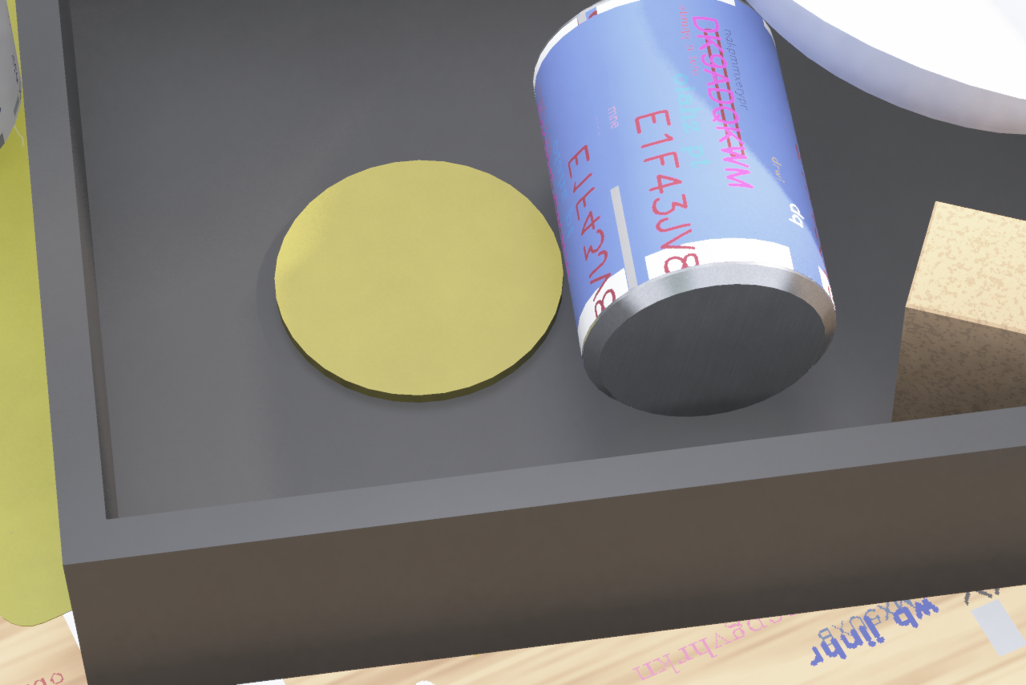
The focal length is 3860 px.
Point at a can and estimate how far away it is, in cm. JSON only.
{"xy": [682, 205], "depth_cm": 109.3}
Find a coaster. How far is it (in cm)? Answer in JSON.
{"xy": [418, 281], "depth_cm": 116.6}
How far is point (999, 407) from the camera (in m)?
1.10
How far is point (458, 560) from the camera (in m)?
1.06
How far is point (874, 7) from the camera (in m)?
1.20
